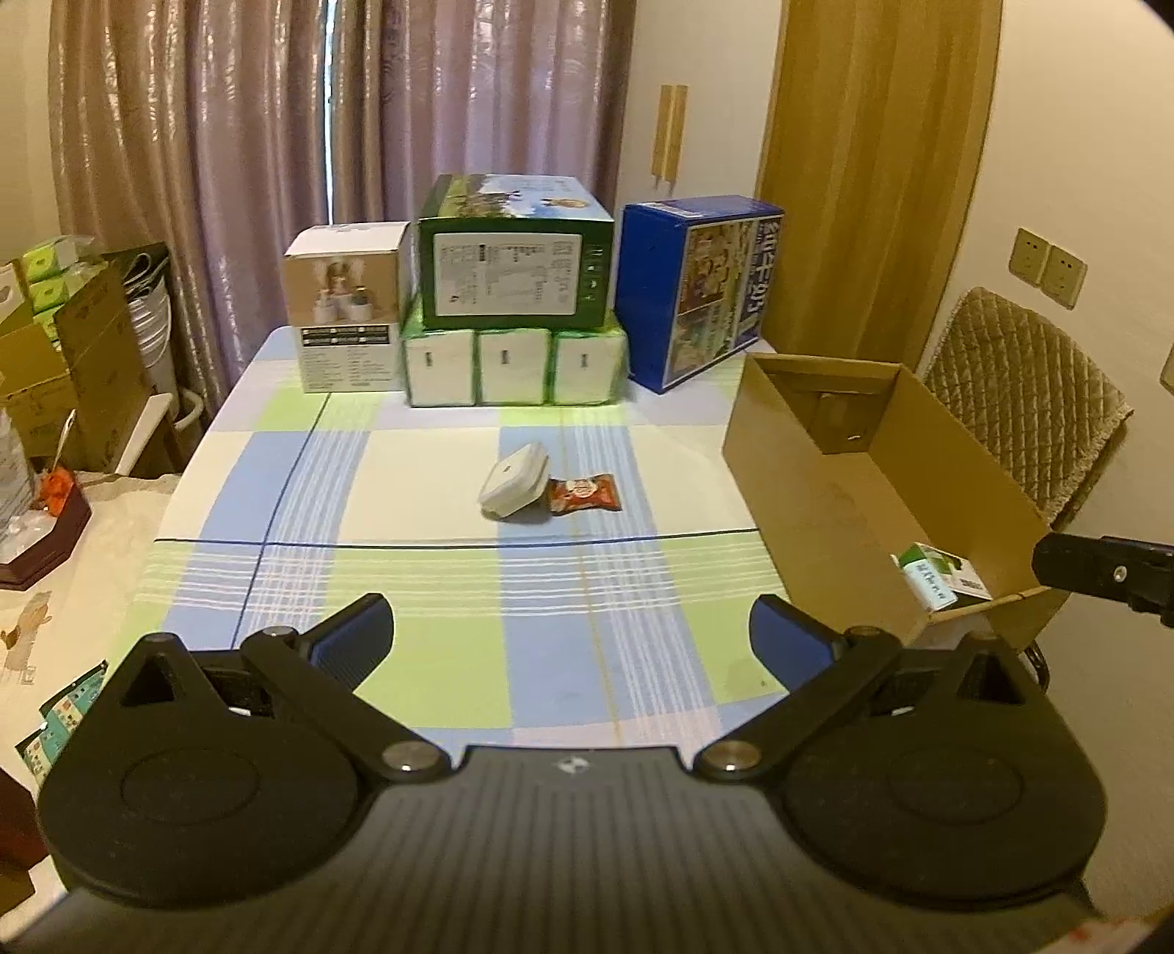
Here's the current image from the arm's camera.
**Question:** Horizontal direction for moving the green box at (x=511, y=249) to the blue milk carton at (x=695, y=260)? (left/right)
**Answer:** Right

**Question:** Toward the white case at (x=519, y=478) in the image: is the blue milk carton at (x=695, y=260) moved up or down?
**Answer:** Down

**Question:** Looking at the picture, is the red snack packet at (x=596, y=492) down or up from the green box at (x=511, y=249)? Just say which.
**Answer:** Down

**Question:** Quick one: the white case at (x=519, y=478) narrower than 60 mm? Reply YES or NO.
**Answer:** NO

